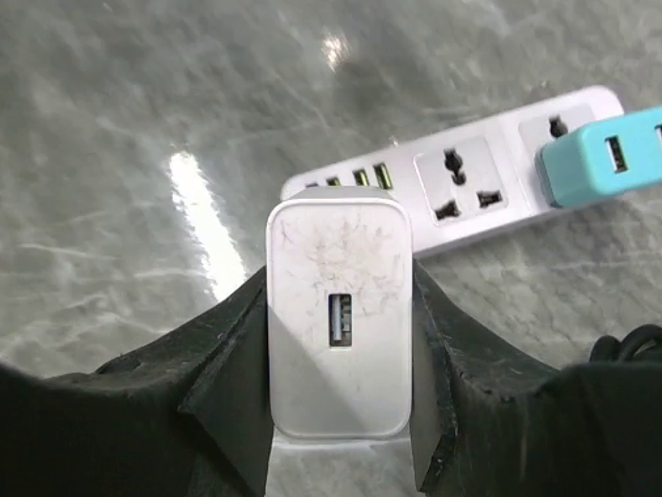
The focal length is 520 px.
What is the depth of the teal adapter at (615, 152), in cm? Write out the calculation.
Real size ~ 2.5 cm
Opposite edges: (606, 119), (627, 191)
Size in the image = sqrt((627 - 606)**2 + (191 - 119)**2) = 75 px
Depth = focal length * real size / size in the image = 520 * 2.5 / 75 = 17.3 cm
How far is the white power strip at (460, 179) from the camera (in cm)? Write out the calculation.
Real size ~ 5.1 cm
Opposite edges: (445, 130), (478, 238)
Size in the image = sqrt((478 - 445)**2 + (238 - 130)**2) = 113 px
Depth = focal length * real size / size in the image = 520 * 5.1 / 113 = 23.5 cm
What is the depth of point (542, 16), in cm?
27.4
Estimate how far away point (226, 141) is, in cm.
26.9
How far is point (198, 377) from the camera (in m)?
0.07
